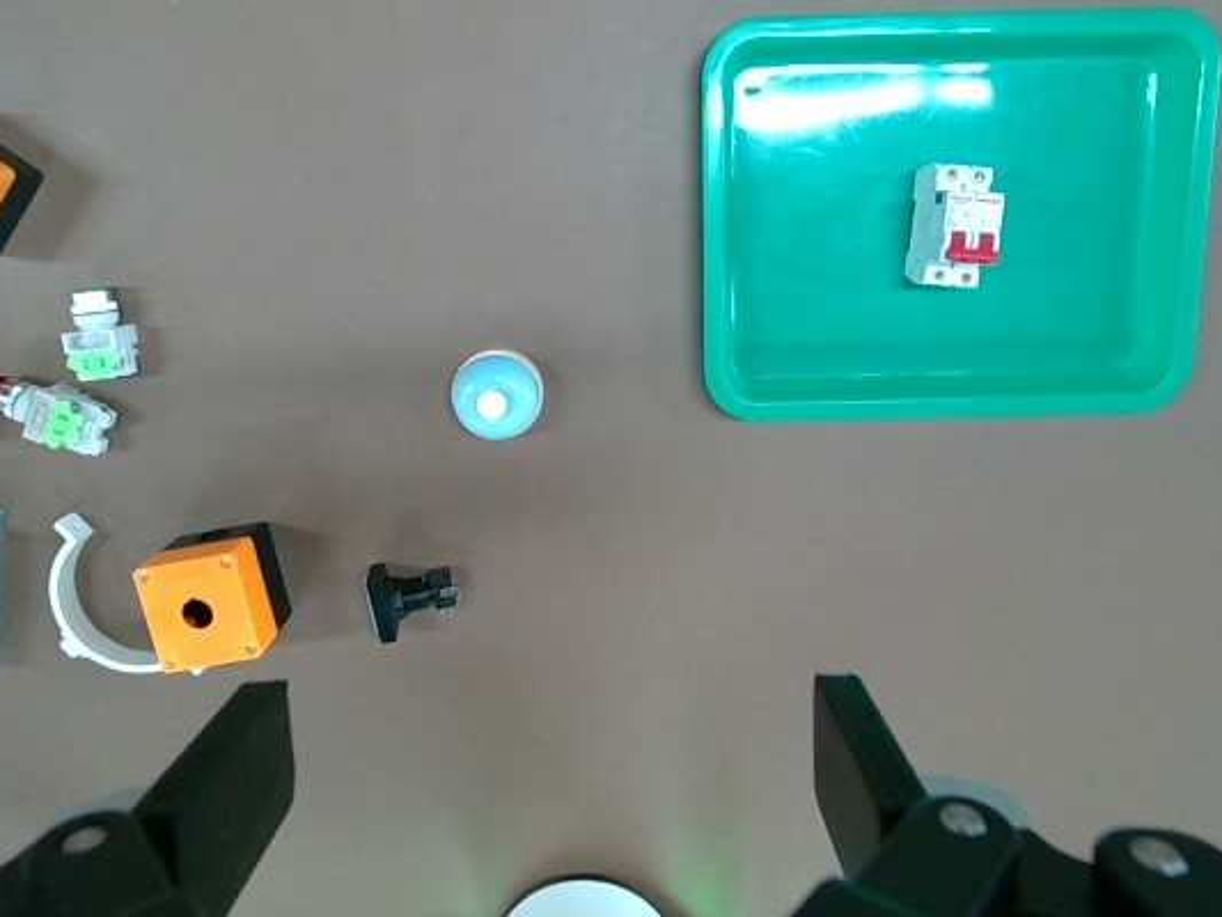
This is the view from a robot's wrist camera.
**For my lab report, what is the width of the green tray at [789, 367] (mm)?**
335 millimetres

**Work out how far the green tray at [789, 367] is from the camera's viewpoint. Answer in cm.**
63.0 centimetres

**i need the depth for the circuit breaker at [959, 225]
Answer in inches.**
21.5 inches

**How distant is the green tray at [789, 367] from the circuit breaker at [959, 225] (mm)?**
150 millimetres

